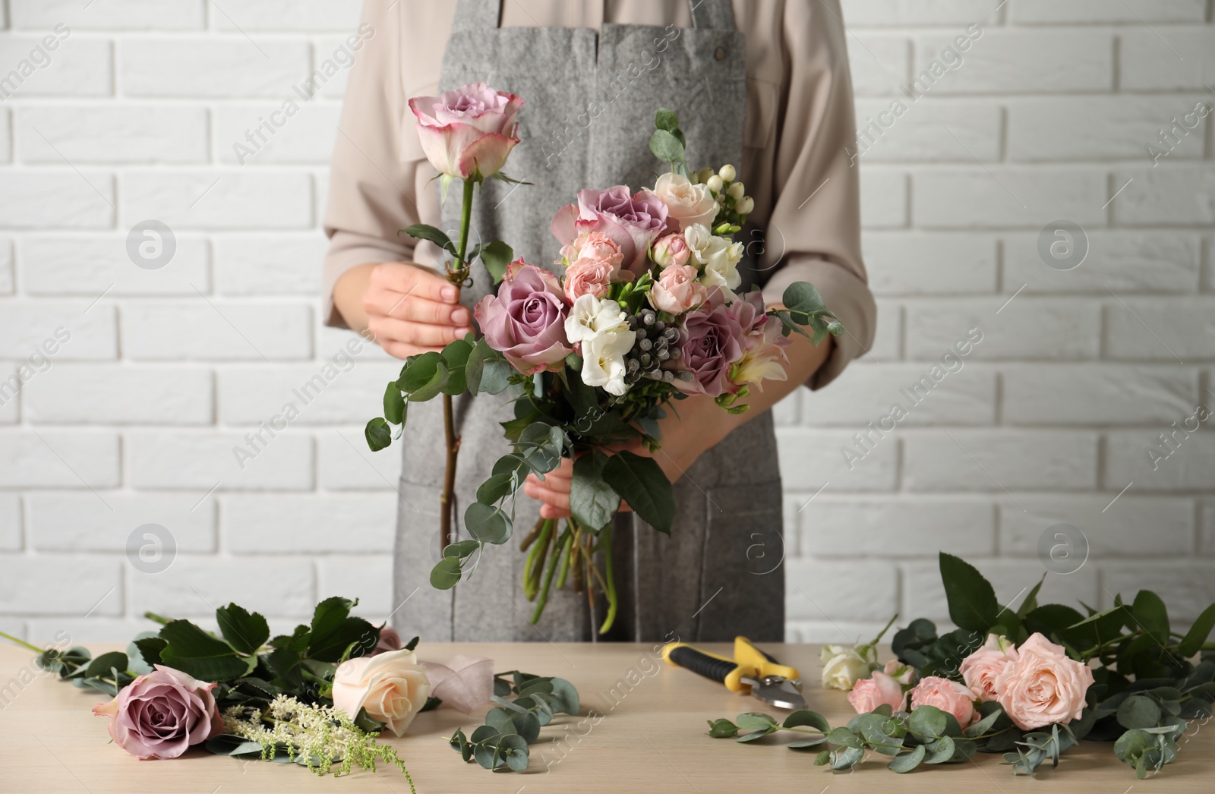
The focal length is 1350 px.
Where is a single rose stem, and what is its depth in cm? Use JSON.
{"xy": [449, 411], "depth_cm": 99.8}
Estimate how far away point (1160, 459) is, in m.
1.567
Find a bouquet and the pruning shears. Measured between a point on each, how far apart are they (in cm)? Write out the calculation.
Bouquet: pixel (594, 346), depth ~ 83.8 cm
Pruning shears: pixel (743, 672), depth ~ 99.7 cm
Offset across the image ~ 25.8 cm
Depth offset = 99.7 - 83.8 = 15.9 cm
Straight-line distance = sqrt(offset across the image**2 + depth offset**2) = sqrt(25.8**2 + 15.9**2) = 30.3 cm
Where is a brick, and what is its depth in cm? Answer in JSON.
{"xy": [897, 526], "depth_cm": 161.1}
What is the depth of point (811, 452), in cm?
159.8
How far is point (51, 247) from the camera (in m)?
1.585
